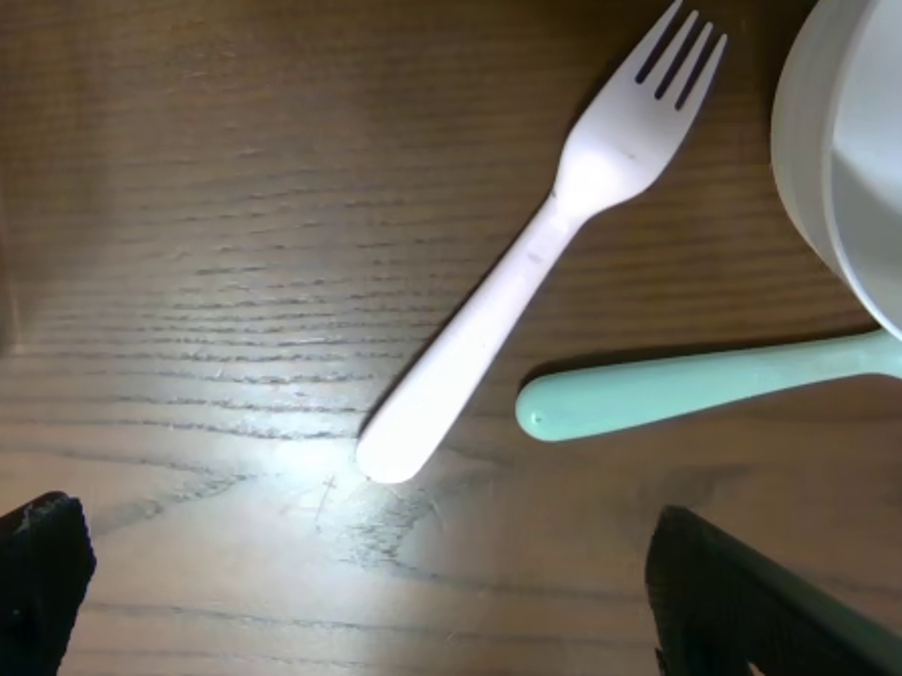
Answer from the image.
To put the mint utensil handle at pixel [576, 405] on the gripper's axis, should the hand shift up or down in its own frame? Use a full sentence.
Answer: To aim directly at the mint utensil handle at pixel [576, 405], the end effector must shift, in its own frame, down.
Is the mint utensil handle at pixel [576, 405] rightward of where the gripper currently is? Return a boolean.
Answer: True
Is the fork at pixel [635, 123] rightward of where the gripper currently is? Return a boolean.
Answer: True
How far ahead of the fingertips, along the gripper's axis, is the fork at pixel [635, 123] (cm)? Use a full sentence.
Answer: To be level with the fork at pixel [635, 123], the gripper must still advance 9.9 centimeters.
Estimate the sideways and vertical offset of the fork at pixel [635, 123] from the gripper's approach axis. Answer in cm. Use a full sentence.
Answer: In the gripper frame, pointing the fingers straight at the fork at pixel [635, 123] calls for a shift of 7.0 centimeters right and 4.7 centimeters up.
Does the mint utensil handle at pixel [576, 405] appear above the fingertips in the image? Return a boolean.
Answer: True.
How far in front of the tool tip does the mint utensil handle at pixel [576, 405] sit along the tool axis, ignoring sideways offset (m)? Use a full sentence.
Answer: Depth-wise, along the approach, the mint utensil handle at pixel [576, 405] lies in front of the fingers by 0.099 meters.
